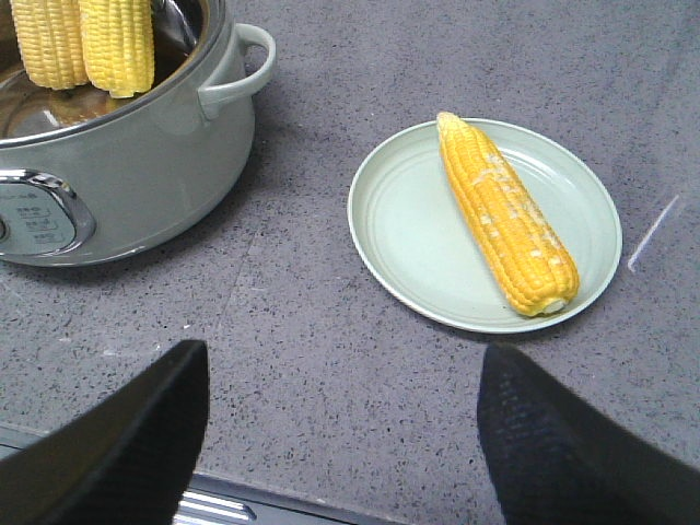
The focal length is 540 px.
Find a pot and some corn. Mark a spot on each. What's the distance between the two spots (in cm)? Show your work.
Pot: at (105, 177), depth ≈ 31.7 cm
Corn: at (533, 268), depth ≈ 34.4 cm
Gap across the image ≈ 26.4 cm
Depth gap = 34.4 − 31.7 = 2.7 cm
Total distance = √(gap across the image² + depth gap²) = √(26.4² + 2.7²) = 26.5 cm
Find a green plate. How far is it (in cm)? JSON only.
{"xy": [413, 243], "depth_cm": 40.4}
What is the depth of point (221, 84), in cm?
34.2
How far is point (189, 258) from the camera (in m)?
0.405
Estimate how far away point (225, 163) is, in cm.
38.7
